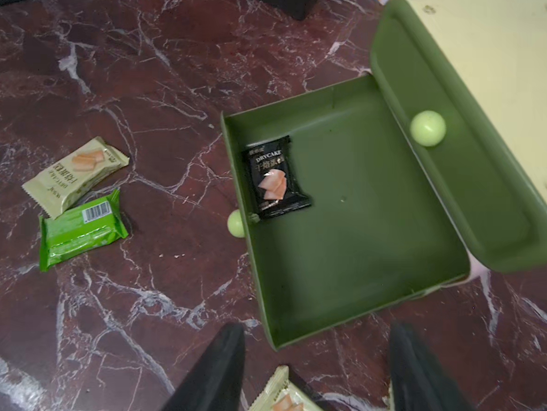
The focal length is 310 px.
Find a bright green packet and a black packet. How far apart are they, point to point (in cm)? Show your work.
Bright green packet: pixel (89, 226), depth ≈ 31.7 cm
Black packet: pixel (265, 156), depth ≈ 32.5 cm
Difference across the image ≈ 18.9 cm
Depth difference = 32.5 - 31.7 = 0.8 cm
Total distance = √(difference across the image² + depth difference²) = √(18.9² + 0.8²) = 18.9 cm
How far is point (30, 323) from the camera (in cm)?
28.6
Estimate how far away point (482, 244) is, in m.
0.213
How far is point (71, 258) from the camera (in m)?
0.315
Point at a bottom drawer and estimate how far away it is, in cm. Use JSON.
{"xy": [356, 253], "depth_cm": 29.9}
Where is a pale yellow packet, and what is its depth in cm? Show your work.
Position in the image: (70, 177)
Edge pixels: (64, 157), (88, 190)
Size in the image = √((88 - 64)² + (190 - 157)²) = 41 px
Actual size ≈ 4.5 cm
Depth = focal length × actual size / size in the image = 310 × 4.5 / 41 = 34.0 cm
